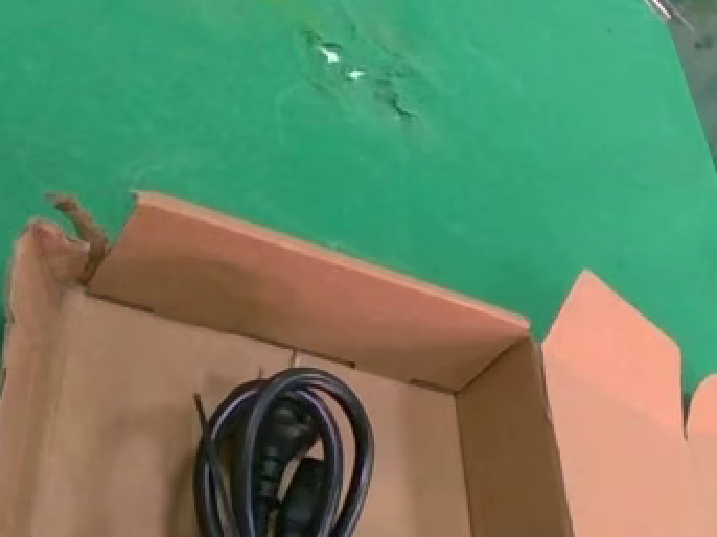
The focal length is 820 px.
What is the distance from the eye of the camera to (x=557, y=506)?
31.4 centimetres

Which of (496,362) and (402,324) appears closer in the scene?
(402,324)

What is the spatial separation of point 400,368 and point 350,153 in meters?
0.125

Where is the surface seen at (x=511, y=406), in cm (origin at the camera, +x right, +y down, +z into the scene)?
(6.6, 6.0, 34.9)

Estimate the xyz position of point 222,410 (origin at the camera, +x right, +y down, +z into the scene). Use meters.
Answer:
(-0.044, 0.046, 0.270)

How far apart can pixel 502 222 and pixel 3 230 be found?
27.0 centimetres

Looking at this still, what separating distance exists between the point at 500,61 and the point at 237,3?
20.5 centimetres

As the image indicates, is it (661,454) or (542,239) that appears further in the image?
(542,239)

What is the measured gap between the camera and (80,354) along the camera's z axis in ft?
0.944

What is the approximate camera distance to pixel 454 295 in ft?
1.082

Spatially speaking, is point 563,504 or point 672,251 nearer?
point 563,504

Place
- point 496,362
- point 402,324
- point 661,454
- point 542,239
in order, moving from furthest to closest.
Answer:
point 542,239
point 661,454
point 496,362
point 402,324

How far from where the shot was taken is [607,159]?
581 millimetres

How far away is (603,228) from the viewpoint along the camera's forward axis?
53.0cm

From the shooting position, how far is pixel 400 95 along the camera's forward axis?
476mm

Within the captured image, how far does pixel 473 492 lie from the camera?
1.154ft

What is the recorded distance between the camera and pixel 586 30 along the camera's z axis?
0.674m

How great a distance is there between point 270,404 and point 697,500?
286 mm

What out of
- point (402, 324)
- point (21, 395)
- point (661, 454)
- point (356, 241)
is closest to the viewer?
point (21, 395)

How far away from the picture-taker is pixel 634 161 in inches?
23.74

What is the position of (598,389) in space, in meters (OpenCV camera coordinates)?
(0.115, 0.058, 0.382)

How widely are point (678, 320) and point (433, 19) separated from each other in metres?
0.256

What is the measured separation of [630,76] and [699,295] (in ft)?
0.716
